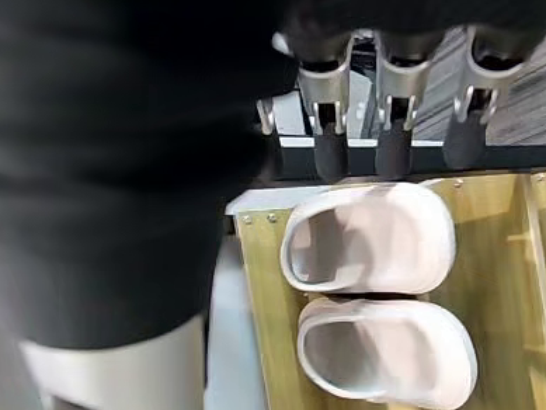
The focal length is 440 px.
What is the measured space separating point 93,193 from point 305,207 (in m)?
0.389

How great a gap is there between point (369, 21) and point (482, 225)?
46.3 centimetres

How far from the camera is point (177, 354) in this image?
0.207 feet

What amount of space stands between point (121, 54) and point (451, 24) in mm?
56

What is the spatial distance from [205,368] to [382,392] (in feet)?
1.140

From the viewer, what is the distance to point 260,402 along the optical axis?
1.697 ft

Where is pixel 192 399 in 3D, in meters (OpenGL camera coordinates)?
(-0.013, -0.031, -0.067)

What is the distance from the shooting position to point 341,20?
75 millimetres

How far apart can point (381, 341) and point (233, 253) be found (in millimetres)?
229

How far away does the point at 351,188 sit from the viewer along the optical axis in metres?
0.404

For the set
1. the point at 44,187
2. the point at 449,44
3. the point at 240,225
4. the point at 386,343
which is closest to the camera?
the point at 44,187

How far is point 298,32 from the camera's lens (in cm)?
7.9

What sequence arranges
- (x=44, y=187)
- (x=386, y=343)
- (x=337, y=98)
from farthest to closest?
(x=386, y=343), (x=337, y=98), (x=44, y=187)

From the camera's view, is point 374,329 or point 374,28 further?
point 374,329

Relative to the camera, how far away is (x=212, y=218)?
6.2cm

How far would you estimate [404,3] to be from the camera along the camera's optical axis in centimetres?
7.2

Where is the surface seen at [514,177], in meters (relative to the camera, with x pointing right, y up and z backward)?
(0.259, 0.029, -0.459)

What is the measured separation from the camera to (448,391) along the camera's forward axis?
30.7cm

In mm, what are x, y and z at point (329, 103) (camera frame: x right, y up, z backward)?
(19, 33, -150)

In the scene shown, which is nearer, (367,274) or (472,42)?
(472,42)

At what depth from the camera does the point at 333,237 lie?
424mm

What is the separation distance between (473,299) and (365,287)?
173 millimetres
